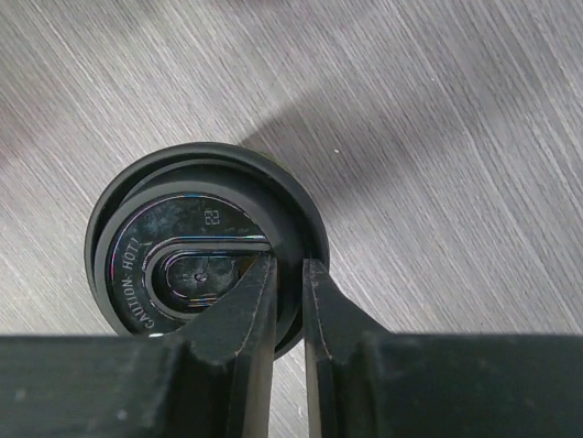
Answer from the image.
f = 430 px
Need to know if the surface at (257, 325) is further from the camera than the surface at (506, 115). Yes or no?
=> no
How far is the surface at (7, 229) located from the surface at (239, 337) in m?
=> 0.286 m
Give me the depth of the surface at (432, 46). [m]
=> 0.227 m
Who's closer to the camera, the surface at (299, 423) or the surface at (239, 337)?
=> the surface at (239, 337)
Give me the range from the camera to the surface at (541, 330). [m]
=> 0.261 m
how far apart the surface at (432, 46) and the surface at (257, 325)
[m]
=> 0.198 m
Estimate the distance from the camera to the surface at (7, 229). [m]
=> 0.295 m
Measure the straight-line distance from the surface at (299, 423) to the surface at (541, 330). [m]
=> 0.173 m
